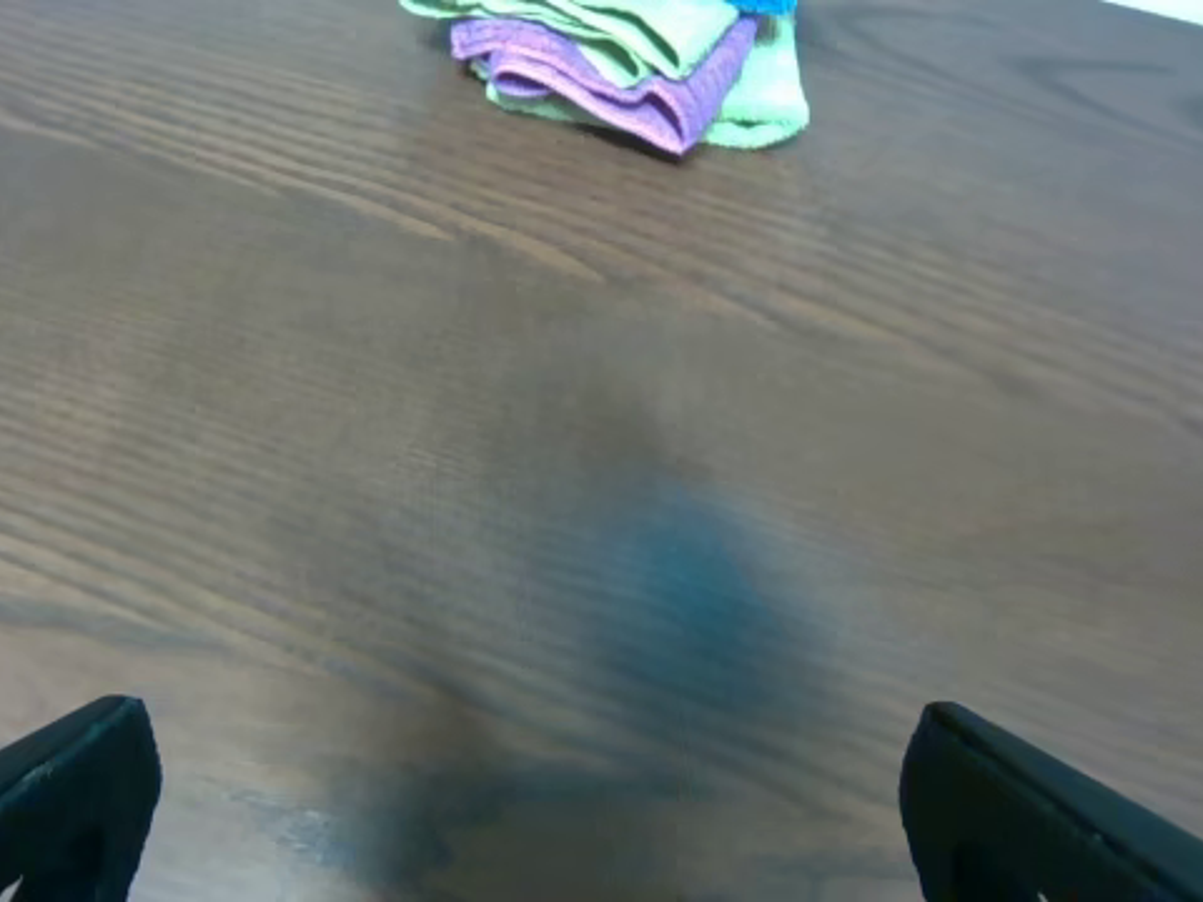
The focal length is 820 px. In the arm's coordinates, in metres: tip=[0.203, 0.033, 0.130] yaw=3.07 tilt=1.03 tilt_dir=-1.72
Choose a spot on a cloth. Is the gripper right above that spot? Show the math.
Cloth: at (662, 111)
Spot straight below the gripper: (454, 865)
Gap right in the image ≈ 0.074 m
Gap up in the image ≈ 0.287 m
Image right, in the arm's axes = (cos(yaw), sin(yaw)) = (cos(3.07), sin(3.07)) = (-0.997, 0.072)
Image up, in the arm's axes = (-sin(yaw), cos(yaw)) = (-0.072, -0.997)
Move = gap right × image right + gap up × image up = 0.074 × (-0.997, 0.072) + 0.287 × (-0.072, -0.997) = (-0.094, -0.281) m
Target = tip + move = (0.203, 0.033) + (-0.094, -0.281) = (0.109, -0.248) m
Length of the move = √((-0.094)² + (-0.281)²) = 0.296 m
Lined up (within 0.02 m)? 0.296 ≥ 0.02, so no
